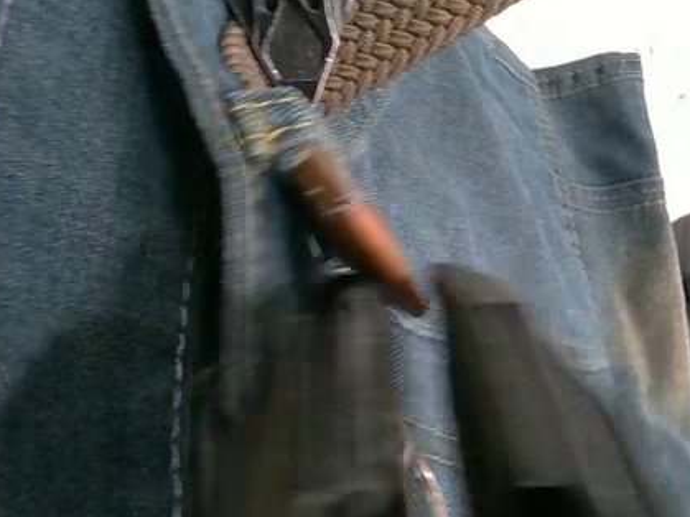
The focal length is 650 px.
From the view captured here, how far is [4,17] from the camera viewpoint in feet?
0.324

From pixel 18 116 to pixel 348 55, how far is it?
7.3 centimetres

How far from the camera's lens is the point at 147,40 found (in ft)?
0.377

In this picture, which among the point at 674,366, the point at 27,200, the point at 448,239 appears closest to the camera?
the point at 27,200

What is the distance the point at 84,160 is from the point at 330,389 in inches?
2.29

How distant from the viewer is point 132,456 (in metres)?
0.089

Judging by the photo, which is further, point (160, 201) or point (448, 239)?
point (448, 239)

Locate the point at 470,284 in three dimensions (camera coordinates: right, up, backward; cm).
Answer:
(1.7, -0.3, -8.6)

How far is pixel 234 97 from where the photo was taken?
0.337 feet

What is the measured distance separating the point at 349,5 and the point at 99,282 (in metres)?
0.081

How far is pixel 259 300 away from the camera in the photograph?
9.0 centimetres

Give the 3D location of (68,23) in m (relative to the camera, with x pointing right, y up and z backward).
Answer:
(-0.045, 0.038, -0.106)

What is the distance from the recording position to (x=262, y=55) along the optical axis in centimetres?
12.7

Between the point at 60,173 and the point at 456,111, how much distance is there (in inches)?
6.82

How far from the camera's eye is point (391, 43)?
147 mm

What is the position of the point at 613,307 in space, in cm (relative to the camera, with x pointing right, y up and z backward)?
(13.3, -2.4, -31.7)

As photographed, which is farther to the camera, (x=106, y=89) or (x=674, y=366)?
(x=674, y=366)

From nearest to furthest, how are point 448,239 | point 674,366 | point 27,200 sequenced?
1. point 27,200
2. point 448,239
3. point 674,366

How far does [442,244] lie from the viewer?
0.199 meters

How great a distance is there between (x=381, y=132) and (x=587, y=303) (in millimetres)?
153

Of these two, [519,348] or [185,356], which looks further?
[185,356]

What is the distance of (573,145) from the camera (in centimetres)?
34.6

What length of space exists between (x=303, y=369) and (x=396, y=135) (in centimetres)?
13.9
